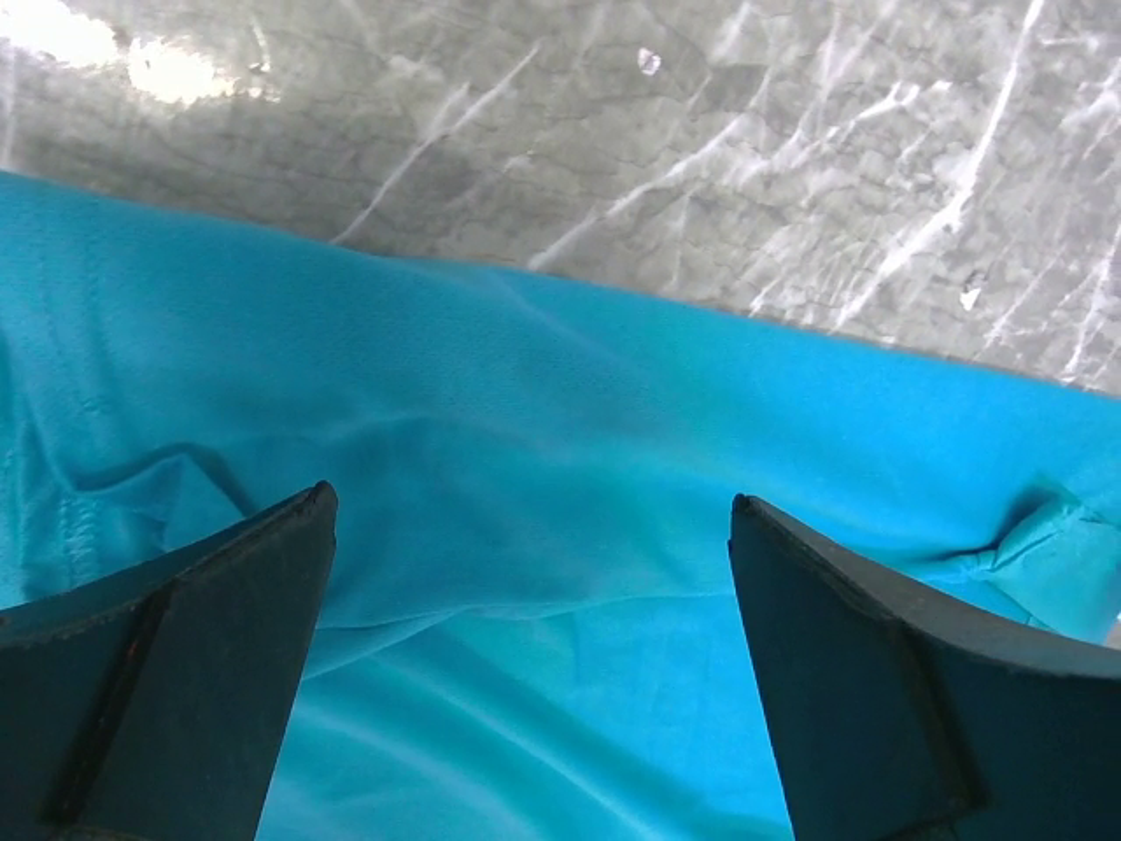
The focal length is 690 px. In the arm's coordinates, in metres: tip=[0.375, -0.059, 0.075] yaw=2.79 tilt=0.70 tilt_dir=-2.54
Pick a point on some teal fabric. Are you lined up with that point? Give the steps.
Teal fabric: pixel (538, 445)
Going straight down, the gripper lands at: (451, 428)
Gap right in the picture ≈ 0.028 m
Gap up in the picture ≈ -0.009 m
Picture right, in the arm's axes = (cos(yaw), sin(yaw)) = (cos(2.79), sin(2.79)) = (-0.939, 0.344)
Picture up, in the arm's axes = (-sin(yaw), cos(yaw)) = (-0.344, -0.939)
Move = gap right × picture right + gap up × picture up = 0.028 × (-0.939, 0.344) + (-0.009) × (-0.344, -0.939) = (-0.023, 0.018) m
Target = tip + move = (0.375, -0.059) + (-0.023, 0.018) = (0.352, -0.041) m
Distance to move = √((-0.023)² + 0.018²) = 0.029 m
Lined up (within 0.02 m)? 0.029 ≥ 0.02, so no
